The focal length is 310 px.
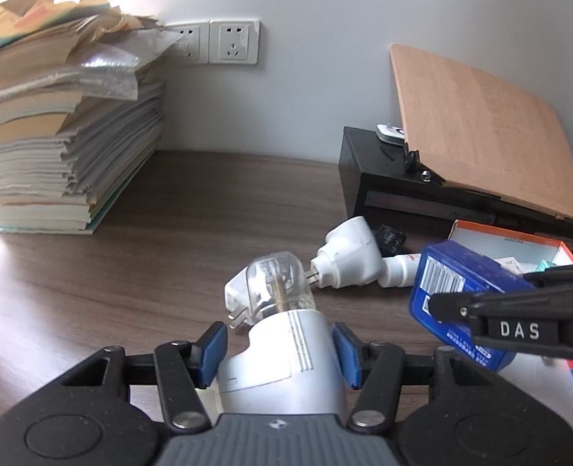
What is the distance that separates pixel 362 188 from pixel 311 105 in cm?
23.3

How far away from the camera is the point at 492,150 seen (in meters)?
0.35

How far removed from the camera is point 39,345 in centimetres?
19.2

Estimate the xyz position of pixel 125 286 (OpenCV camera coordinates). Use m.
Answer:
(-0.156, 0.049, 0.264)

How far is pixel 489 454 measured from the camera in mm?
38

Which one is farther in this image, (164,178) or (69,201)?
(164,178)

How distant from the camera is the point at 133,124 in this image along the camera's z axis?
405 millimetres

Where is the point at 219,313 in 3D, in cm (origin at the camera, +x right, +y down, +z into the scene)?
(-5.8, 6.8, 25.1)

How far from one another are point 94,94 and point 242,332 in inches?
10.12

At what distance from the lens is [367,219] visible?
394mm

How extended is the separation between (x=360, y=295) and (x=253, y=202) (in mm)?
195

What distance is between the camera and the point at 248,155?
0.54 m

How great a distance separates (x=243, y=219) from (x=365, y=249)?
6.45 inches

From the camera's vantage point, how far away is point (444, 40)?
0.40 meters

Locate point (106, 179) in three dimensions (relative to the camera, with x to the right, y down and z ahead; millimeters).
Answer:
(-225, -72, 333)

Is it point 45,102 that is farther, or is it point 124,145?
point 124,145

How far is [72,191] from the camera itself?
0.28 m

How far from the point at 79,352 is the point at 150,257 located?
0.13 m

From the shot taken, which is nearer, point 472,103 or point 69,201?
point 69,201

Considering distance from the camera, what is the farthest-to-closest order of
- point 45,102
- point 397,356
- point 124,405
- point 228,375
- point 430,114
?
point 430,114 > point 45,102 > point 228,375 > point 397,356 > point 124,405

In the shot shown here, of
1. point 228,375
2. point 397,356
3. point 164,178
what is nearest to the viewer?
point 397,356

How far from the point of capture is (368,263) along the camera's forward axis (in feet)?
0.87

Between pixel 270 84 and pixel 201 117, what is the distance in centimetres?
14.0
